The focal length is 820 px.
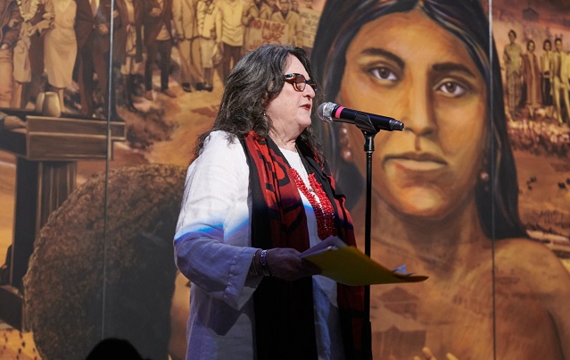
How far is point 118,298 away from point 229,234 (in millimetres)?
1876

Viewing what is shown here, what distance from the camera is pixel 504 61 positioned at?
5.09 metres

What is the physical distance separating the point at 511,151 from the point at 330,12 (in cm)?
143

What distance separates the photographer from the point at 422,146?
4.76m

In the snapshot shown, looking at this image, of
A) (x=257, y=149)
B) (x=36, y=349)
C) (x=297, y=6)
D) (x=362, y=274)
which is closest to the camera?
(x=362, y=274)

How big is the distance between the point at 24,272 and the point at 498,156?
2.83m

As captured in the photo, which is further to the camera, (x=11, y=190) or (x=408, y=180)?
(x=408, y=180)

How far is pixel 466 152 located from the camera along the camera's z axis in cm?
486

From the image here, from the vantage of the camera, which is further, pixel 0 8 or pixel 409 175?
pixel 409 175

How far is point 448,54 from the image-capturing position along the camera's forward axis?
4.89 meters

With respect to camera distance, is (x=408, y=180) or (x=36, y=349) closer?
(x=36, y=349)

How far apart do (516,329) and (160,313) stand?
2.18 metres

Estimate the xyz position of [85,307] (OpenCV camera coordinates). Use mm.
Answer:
(-957, 611, 3914)

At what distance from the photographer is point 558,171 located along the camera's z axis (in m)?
5.18

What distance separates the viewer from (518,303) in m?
4.89

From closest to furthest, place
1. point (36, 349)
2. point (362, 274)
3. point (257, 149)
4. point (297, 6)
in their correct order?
point (362, 274) → point (257, 149) → point (36, 349) → point (297, 6)

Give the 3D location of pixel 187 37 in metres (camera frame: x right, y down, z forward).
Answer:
(-0.51, -0.75, 4.28)

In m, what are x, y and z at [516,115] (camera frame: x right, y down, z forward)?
(1.44, -0.40, 5.08)

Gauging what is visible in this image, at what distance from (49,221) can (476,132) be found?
254cm

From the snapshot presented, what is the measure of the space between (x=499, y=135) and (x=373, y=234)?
1059 mm

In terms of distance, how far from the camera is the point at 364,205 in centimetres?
464

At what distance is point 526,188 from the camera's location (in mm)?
5061

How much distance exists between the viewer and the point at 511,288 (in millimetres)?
4878
